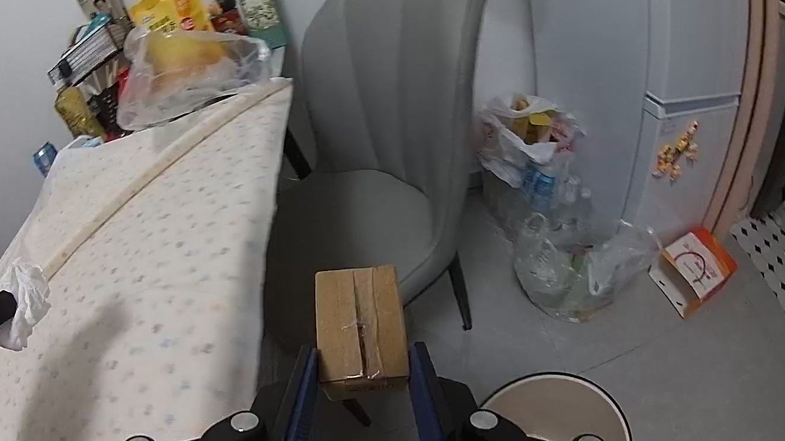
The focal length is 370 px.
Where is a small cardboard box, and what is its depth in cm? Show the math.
Position in the image: (359, 312)
Edges: (316, 337), (405, 329)
Size in the image = √((405 - 316)² + (337 - 329)²) = 89 px
Real size ≈ 3.3 cm
Depth = focal length · real size / size in the image = 370 · 3.3 / 89 = 13.7 cm
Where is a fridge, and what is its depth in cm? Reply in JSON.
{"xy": [602, 5], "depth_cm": 53.2}
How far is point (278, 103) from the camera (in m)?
0.480
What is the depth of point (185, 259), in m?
0.275
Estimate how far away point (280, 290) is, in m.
0.651
